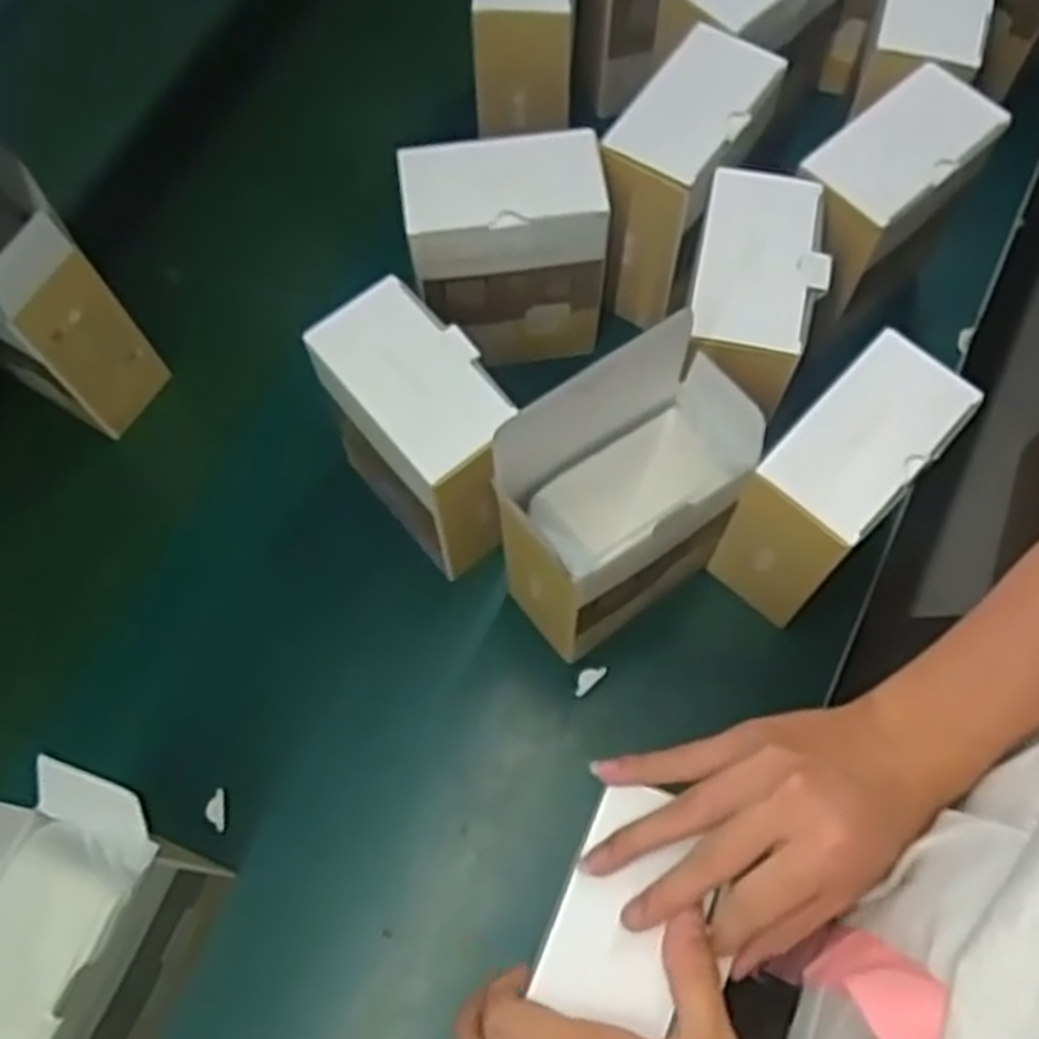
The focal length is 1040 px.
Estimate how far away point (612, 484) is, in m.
0.542
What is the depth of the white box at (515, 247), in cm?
67.5
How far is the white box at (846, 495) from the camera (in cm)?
62.4
